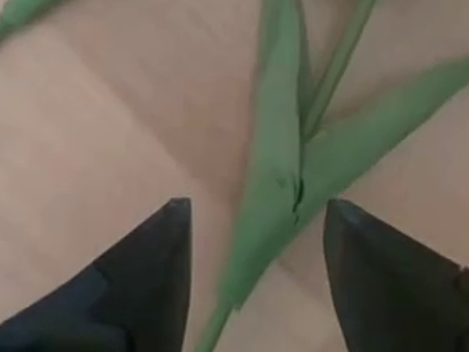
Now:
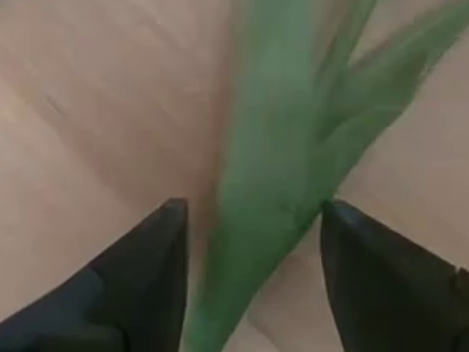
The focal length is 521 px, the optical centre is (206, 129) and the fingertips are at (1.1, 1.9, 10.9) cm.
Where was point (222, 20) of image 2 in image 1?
[256, 22]
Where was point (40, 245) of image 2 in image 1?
[119, 202]
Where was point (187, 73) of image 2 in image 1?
[230, 65]
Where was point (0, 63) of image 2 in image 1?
[88, 55]
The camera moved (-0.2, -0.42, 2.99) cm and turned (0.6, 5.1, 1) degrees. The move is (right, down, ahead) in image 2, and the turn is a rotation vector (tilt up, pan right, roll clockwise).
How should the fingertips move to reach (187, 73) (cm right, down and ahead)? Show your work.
In image 1: (230, 65)
Lens distortion: small
Corrected for the turn = (230, 65) rotated by (-0.6, -5.1, -1) degrees = (183, 71)
Shift in x = 183 − 187 = -4 px, too small to triangulate
Estimated depth ≈ 10.9 cm
Right of the camera = (x − centre x) × depth / focal length = (187 − 206) × 10.9 / 521 = -0.4 cm
Down from the camera = (y − centre y) × depth / focal length = (73 − 129) × 10.9 / 521 = -1.2 cm
From the fingertips = (right, down, depth) − fingertips = (-0.4, -1.2, 10.9) − (1.1, 1.9, 10.9) = (-1.5, -3.1, 0.0) cm
Between the fingers? no
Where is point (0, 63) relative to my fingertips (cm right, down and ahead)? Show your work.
In image 1: (88, 55)
Lens distortion: small
Corrected for the turn = (88, 55) rotated by (-0.6, -5.1, -1) degrees = (37, 61)
Shift in x = 37 − 0 = 37 px
Pixels from centre = 37 − 206 = -169 px
Depth = (focal length × move right − pixels from centre × move ahead) / shift = (521 × (-0.2) − (-169) × 2.99) / 37 = (-104.2 − (-505.31)) / 37 = 401.11 / 37 = 10.8 cm
Right of the camera = (x − centre x) × depth / focal length = (0 − 206) × 10.8 / 521 = -4.3 cm
Down from the camera = (y − centre y) × depth / focal length = (63 − 129) × 10.8 / 521 = -1.4 cm
From the fingertips = (right, down, depth) − fingertips = (-4.3, -1.4, 10.8) − (1.1, 1.9, 10.9) = (-5.4, -3.3, -0.1) cm
Between the fingers? no
